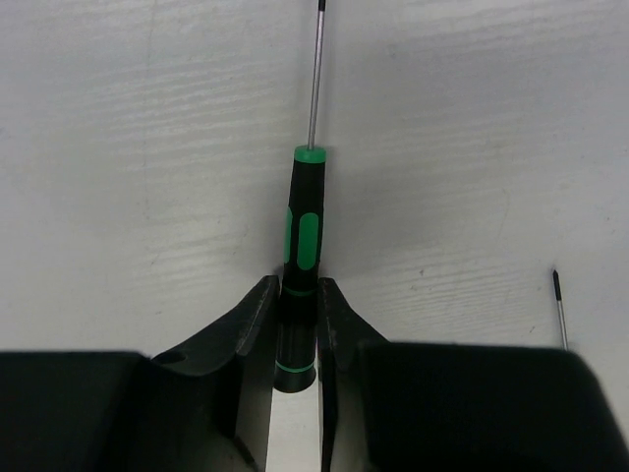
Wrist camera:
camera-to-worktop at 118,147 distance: 0.13m
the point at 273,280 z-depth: 0.14m
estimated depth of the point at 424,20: 0.11m
